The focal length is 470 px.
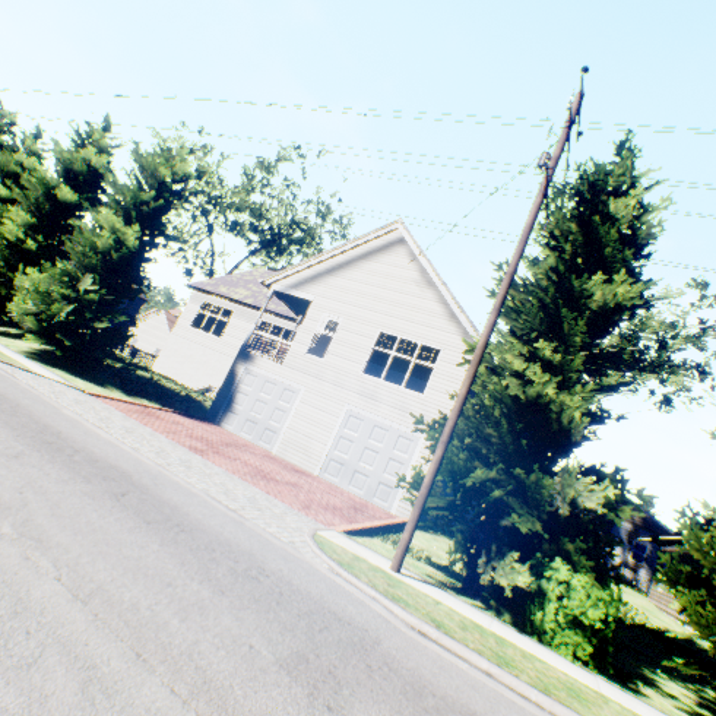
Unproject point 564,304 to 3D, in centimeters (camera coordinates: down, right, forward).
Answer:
(-131, 505, 1142)

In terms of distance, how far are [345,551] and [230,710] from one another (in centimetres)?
609

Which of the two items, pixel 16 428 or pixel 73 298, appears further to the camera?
pixel 73 298

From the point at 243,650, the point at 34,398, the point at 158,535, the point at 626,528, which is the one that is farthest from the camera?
the point at 626,528

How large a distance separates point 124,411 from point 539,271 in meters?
13.2

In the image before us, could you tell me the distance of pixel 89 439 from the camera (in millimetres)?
8885

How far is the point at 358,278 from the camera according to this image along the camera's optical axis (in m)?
20.6

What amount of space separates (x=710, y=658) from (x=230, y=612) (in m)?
17.4

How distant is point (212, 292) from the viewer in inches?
1170

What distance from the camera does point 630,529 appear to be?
38.0m

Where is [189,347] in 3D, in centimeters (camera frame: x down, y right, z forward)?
(-72, -1065, 2943)

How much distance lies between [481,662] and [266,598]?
3.10 meters

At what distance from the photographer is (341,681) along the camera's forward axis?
4125mm

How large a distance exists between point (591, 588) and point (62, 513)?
346 inches

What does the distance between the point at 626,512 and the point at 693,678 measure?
6.43 meters

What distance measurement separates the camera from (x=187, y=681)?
315cm

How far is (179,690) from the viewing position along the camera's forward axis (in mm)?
3023

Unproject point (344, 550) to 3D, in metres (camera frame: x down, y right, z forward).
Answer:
(3.66, -0.26, 9.03)

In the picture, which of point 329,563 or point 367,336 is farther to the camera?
point 367,336

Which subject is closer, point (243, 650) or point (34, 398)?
point (243, 650)

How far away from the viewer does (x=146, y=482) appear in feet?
25.0

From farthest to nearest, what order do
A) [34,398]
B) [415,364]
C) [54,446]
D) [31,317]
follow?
[415,364], [31,317], [34,398], [54,446]

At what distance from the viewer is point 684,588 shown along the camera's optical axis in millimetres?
9732
